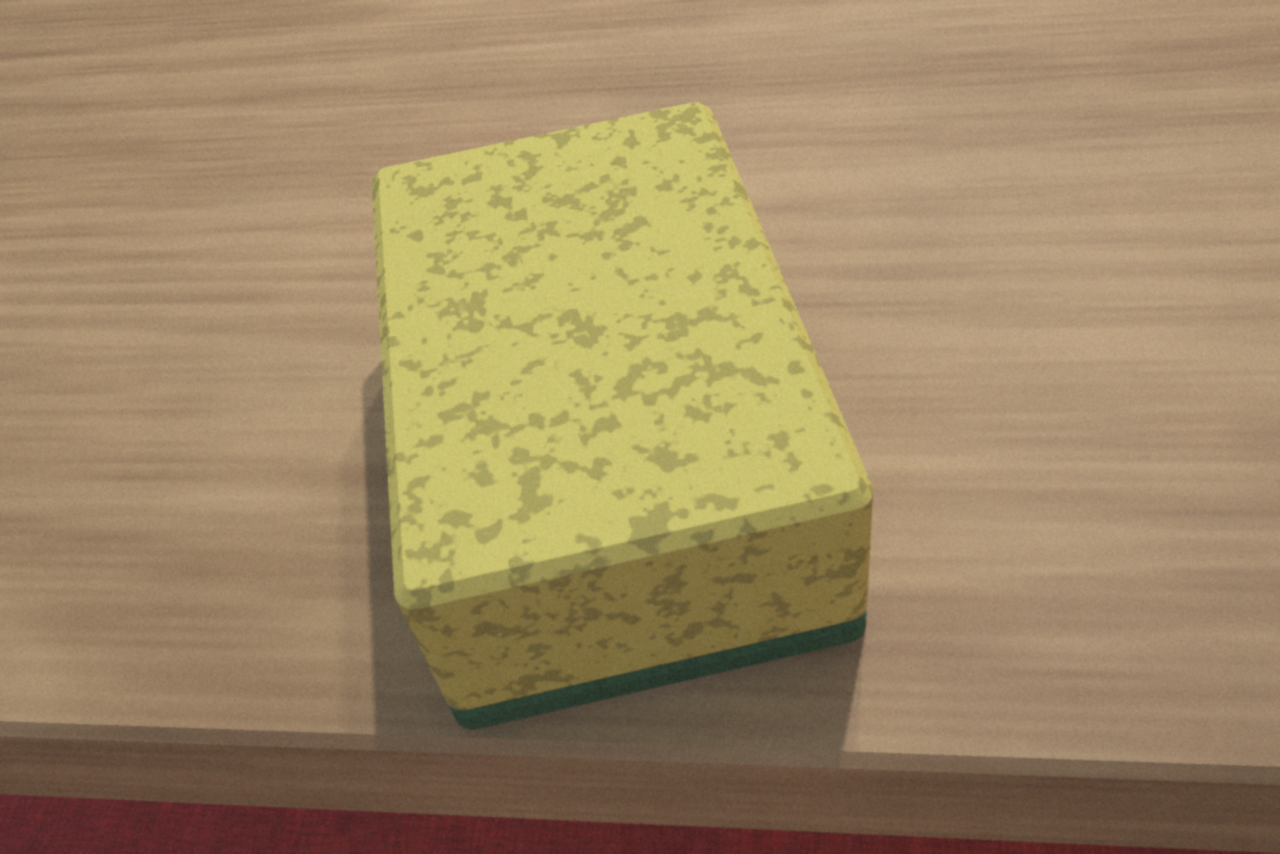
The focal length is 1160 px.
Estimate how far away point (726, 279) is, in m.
0.20
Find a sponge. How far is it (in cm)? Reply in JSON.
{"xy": [605, 422], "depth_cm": 18.5}
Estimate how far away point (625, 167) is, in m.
0.23
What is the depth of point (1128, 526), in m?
0.21
